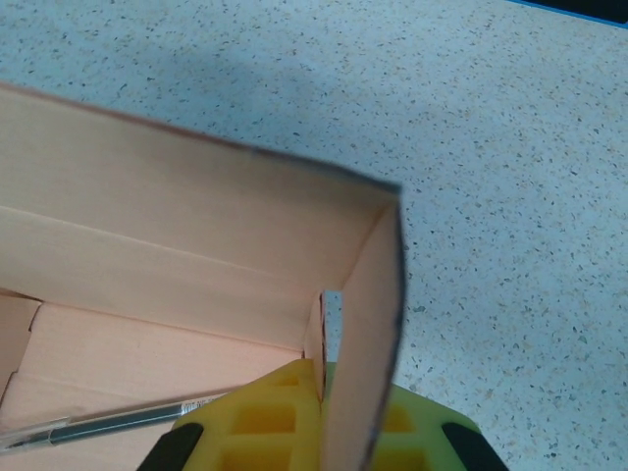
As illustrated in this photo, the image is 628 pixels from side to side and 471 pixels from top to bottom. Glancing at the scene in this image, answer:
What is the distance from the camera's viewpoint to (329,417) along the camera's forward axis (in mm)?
65

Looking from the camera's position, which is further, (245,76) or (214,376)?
(245,76)

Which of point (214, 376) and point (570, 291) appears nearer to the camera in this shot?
point (214, 376)

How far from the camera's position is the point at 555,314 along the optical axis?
0.234 meters

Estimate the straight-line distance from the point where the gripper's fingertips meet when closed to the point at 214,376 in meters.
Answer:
0.117

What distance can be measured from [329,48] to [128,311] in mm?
233

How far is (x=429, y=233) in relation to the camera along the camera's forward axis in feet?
0.804

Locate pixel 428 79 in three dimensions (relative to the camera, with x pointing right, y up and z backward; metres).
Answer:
(0.086, 0.121, -0.290)

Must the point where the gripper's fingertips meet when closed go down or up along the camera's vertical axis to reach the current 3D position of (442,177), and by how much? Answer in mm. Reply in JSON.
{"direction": "up", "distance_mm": 77}

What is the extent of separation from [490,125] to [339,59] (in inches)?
4.82

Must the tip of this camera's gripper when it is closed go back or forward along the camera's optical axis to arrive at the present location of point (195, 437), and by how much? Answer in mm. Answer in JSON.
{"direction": "back", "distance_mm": 33}

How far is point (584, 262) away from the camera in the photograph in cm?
24.8

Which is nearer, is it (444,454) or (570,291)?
(444,454)

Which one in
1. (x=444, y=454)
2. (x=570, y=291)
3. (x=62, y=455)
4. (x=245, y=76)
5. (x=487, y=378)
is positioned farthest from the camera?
(x=245, y=76)

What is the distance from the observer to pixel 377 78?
28.5cm

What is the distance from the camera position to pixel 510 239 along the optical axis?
0.816 ft

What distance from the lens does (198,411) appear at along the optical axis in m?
0.068

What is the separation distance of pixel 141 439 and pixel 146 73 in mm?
233

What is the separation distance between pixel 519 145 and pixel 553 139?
0.095 ft

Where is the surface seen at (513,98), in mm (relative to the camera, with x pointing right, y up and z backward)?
(151, 108, -291)

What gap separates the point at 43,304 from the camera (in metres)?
0.195

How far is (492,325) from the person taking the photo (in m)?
0.228

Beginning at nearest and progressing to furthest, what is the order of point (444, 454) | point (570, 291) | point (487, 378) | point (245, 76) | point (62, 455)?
1. point (444, 454)
2. point (62, 455)
3. point (487, 378)
4. point (570, 291)
5. point (245, 76)

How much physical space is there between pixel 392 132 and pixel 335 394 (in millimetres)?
230

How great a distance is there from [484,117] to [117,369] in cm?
28.7

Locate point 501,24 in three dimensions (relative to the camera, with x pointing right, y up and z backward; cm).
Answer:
(15.6, 18.0, -31.8)

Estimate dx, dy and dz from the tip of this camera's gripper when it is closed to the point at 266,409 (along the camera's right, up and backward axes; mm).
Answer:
(-11, 3, 22)
